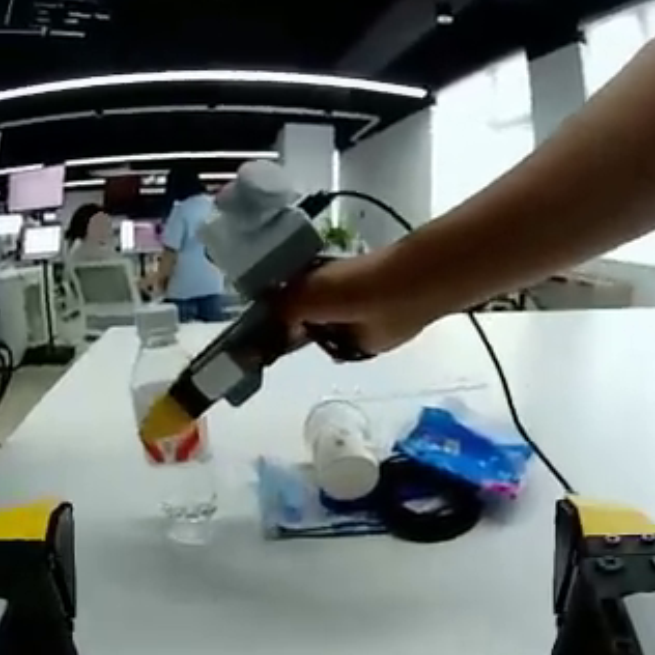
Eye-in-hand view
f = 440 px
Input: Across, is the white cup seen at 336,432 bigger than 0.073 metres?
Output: No.
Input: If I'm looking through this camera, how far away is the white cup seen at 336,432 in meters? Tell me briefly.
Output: About 0.38 metres from the camera.
